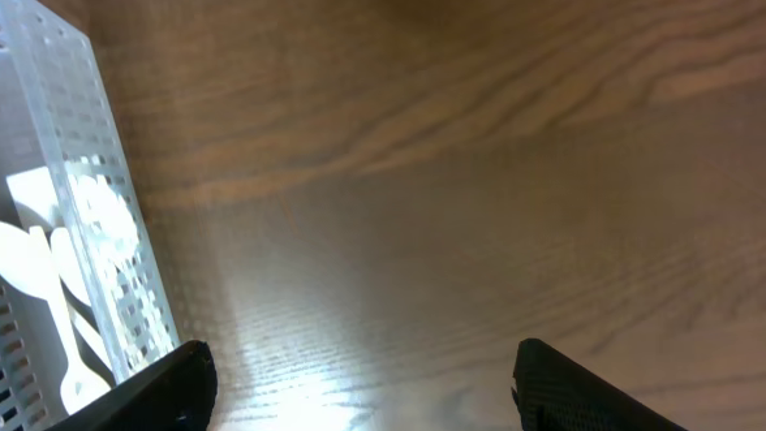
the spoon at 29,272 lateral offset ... Left by 23.0 centimetres
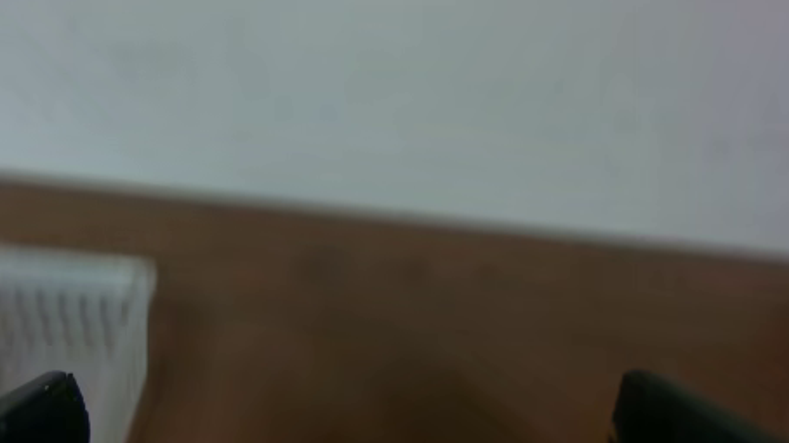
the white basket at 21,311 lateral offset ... Left by 21.0 centimetres
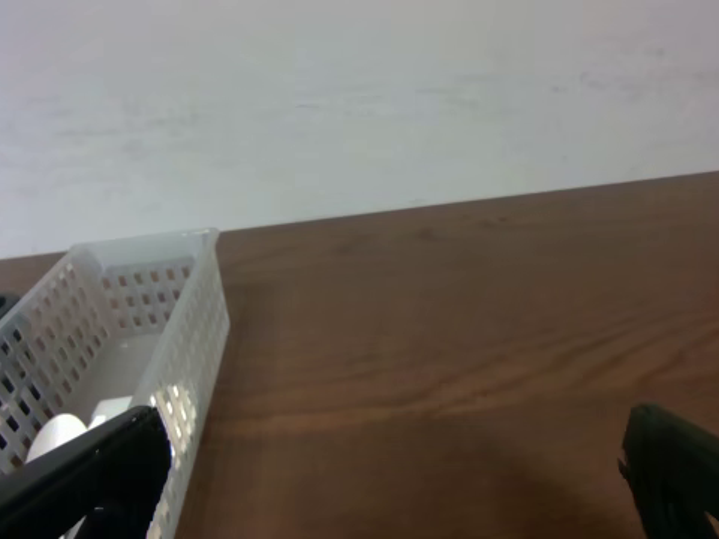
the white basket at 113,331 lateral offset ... Left by 24.1 centimetres
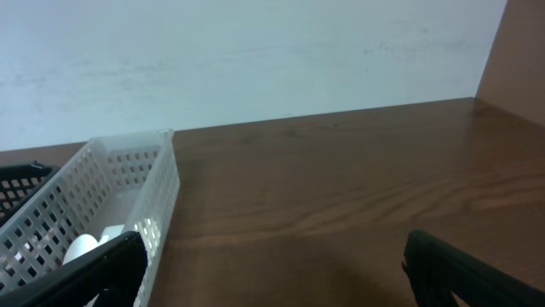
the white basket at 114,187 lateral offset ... Left by 24.2 centimetres
